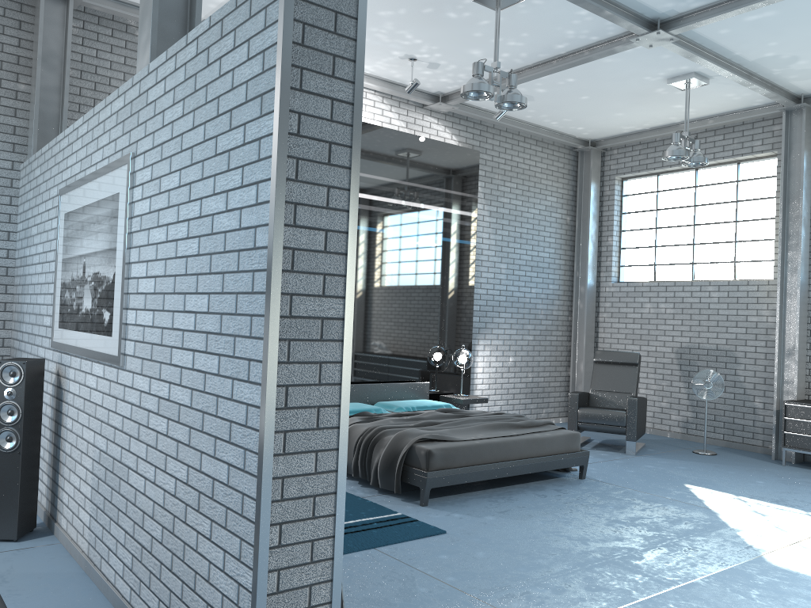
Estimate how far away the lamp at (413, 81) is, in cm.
711.9
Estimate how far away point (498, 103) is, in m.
7.845
